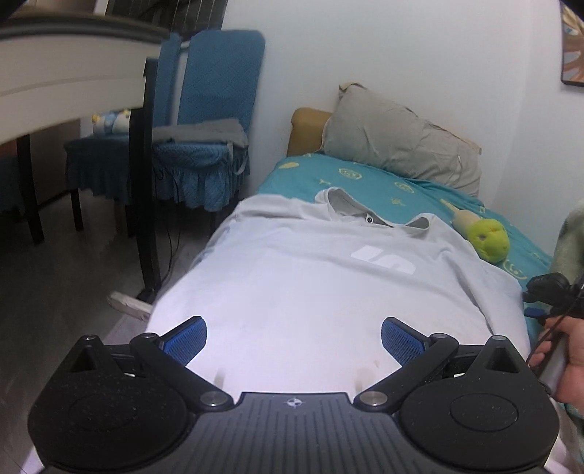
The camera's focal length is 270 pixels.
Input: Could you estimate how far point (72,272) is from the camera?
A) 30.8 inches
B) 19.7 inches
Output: A
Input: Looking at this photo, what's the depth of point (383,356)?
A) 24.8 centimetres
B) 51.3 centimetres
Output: A
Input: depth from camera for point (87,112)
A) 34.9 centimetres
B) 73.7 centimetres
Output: A
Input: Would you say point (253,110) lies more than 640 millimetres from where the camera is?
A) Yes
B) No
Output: A
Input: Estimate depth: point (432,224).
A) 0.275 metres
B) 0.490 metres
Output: B
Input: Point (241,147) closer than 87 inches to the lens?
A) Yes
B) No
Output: A
